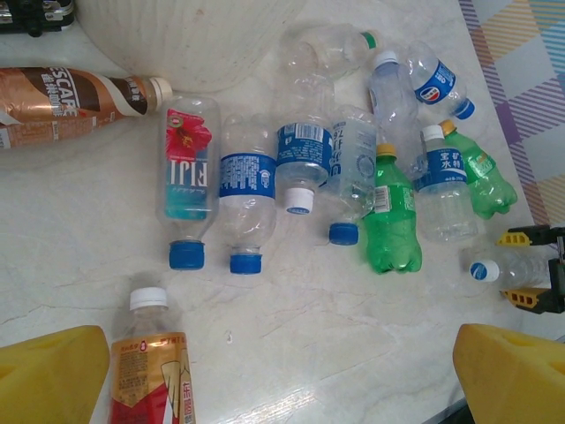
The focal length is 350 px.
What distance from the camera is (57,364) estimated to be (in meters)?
0.073

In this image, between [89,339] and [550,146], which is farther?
[550,146]

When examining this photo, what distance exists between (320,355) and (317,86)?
0.992 feet

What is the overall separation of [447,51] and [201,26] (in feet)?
1.734

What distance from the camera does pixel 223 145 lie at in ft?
1.128

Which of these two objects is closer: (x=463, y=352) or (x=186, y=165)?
(x=463, y=352)

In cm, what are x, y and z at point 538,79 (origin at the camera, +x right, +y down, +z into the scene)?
(49.8, -25.6, 65.5)

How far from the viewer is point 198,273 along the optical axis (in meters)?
0.340

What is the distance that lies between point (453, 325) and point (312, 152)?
0.320 metres

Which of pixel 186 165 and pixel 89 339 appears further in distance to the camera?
pixel 186 165

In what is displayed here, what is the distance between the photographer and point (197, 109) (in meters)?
0.327

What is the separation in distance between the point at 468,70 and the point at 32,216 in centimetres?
71.6

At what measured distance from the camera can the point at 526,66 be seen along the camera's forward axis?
66.8 cm

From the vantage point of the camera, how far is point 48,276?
28.5 centimetres

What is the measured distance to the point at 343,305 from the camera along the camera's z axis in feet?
1.324

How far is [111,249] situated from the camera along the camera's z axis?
1.020ft

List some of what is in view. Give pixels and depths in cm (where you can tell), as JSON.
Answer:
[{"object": "brown coffee bottle", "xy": [62, 104], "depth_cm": 27.1}, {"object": "small clear bottle", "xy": [499, 268]}]

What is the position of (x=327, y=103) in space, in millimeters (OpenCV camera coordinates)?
(56, -124, 394)
